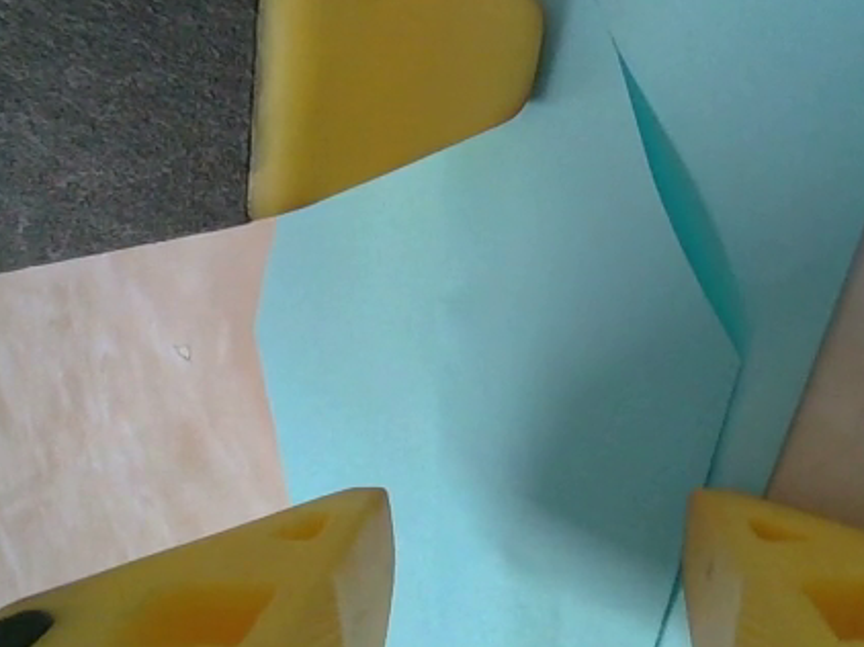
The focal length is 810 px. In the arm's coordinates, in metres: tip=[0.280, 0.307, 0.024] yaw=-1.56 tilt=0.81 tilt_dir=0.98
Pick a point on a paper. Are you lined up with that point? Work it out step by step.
Paper: pixel (494, 344)
Spot straight below the gripper: (611, 497)
Gap right in the picture ≈ -0.020 m
Gap up in the picture ≈ 0.018 m
Picture right, in the arm's axes = (cos(yaw), sin(yaw)) = (cos(-1.56), sin(-1.56)) = (0.011, -1.000)
Picture up, in the arm's axes = (-sin(yaw), cos(yaw)) = (1.000, 0.011)
Move = gap right * picture right + gap up * picture up = -0.020 * (0.011, -1.000) + 0.018 * (1.000, 0.011) = (0.018, 0.020) m
Goal = tip + move = (0.280, 0.307) + (0.018, 0.020) = (0.298, 0.327) m
Length of the move = sqrt(0.018^2 + 0.020^2) = 0.027 m
Lined up (within 0.02 m)? 0.027 >= 0.02, so no
